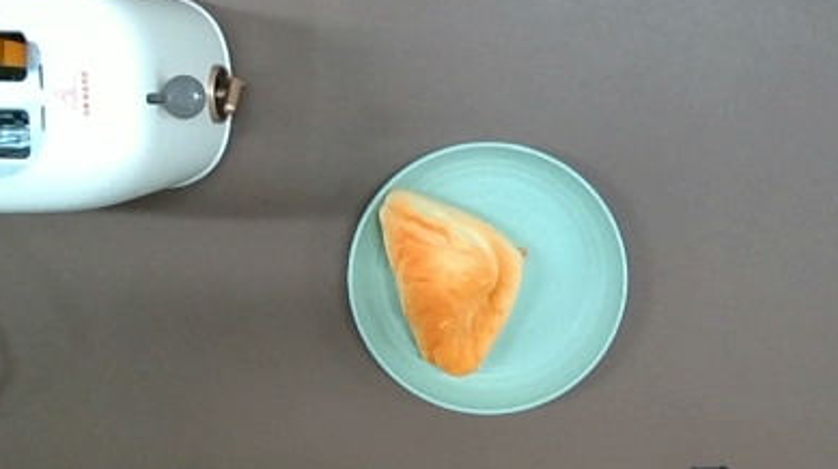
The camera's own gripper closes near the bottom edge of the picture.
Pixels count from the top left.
**Question:** Tell me whether the grey round knob near (182, 93) sits left of the fingers. (yes/no)
**Answer:** yes

**Question:** Tell me the up/down offset of the grey round knob near (182, 93) relative to the end effector's line of sight in the wrist image.
**Answer:** 62 millimetres up

**Question:** What's the along-axis gap between the gripper tips and the grey round knob near (182, 93)?
**Answer:** 309 millimetres

